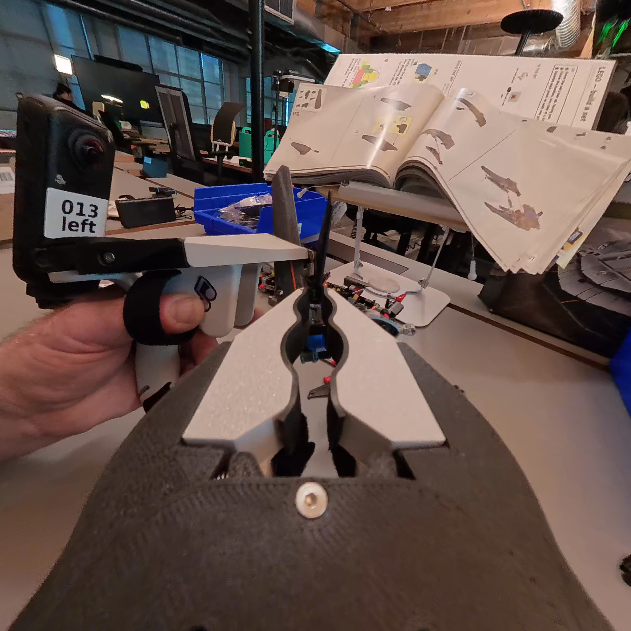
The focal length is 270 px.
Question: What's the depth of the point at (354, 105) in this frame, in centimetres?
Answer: 45.5 cm

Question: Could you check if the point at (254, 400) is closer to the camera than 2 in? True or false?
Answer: false

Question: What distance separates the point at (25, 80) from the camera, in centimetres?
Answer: 461.6 cm

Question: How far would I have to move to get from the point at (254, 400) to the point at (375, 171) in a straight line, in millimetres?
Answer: 394 mm

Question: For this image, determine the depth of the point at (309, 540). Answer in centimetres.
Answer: 4.4 cm

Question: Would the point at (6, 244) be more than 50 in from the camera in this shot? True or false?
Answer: false

